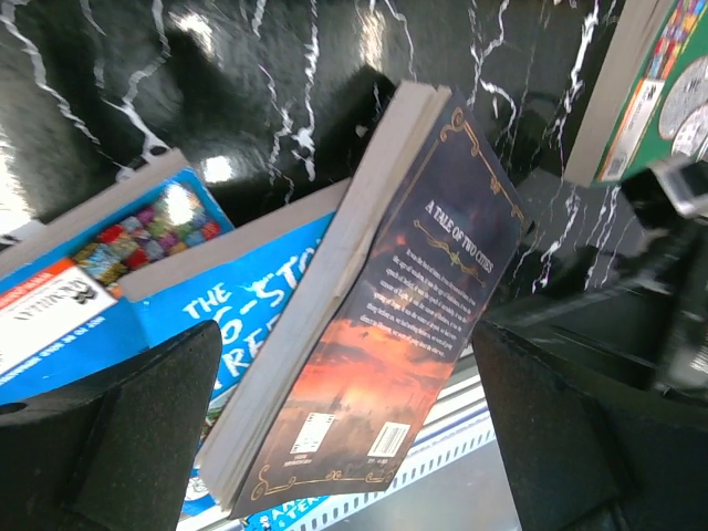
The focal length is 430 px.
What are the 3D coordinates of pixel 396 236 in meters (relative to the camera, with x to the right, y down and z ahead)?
(0.019, -0.015, 0.199)

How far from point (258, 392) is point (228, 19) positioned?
0.16 meters

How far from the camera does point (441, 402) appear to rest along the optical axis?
39.7 centimetres

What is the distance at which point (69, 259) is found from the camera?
16.4cm

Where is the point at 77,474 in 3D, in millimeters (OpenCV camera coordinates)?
(-46, 34, 70)

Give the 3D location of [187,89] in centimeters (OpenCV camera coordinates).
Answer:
(-6.9, -7.4, 17.5)

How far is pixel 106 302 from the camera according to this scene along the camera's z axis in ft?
0.59

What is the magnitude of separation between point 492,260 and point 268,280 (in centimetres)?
15.2

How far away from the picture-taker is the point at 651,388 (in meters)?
0.20

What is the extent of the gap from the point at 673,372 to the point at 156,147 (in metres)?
0.26

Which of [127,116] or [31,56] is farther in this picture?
[127,116]

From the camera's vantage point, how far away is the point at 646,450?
0.06m

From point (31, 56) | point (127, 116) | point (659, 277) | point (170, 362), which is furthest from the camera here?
point (659, 277)

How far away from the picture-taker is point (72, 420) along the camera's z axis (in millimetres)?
69

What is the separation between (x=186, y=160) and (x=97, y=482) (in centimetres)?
14.3

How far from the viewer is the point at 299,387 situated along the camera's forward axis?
189 millimetres

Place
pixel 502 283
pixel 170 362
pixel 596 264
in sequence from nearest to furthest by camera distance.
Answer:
pixel 170 362 → pixel 502 283 → pixel 596 264

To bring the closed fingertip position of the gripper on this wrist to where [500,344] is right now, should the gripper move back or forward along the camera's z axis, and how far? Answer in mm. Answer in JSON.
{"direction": "back", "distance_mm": 26}

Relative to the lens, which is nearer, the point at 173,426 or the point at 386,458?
the point at 173,426

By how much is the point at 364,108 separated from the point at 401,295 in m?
0.10

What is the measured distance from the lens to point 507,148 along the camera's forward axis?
0.28m

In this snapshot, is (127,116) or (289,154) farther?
(289,154)

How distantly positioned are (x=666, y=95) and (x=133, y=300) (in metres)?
0.34

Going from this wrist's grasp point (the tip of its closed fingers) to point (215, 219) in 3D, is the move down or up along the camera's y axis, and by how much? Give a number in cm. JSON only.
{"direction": "up", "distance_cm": 4.1}

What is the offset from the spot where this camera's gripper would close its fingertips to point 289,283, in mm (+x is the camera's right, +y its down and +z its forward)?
(-28, -13, 48)

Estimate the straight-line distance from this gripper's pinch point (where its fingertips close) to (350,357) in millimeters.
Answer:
63

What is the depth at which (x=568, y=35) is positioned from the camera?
255 mm
